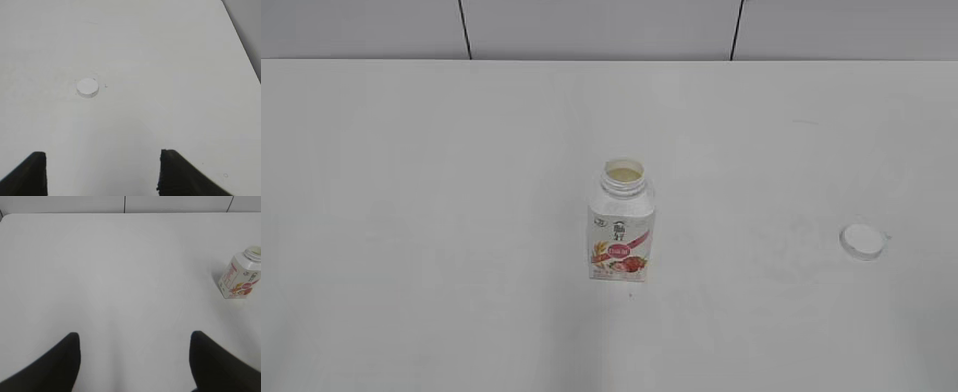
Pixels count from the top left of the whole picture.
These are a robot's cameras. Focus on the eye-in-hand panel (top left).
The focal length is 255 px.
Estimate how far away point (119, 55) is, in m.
0.518
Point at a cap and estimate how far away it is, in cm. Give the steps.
Location: (88, 87)
Opposite edges: (76, 87), (98, 87)
Size in pixels = 98 - 76 = 22 px
Real size ≈ 4.0 cm
Depth = focal length * real size / size in pixels = 255 * 4.0 / 22 = 46.4 cm
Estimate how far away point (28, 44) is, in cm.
52.6
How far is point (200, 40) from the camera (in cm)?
55.9
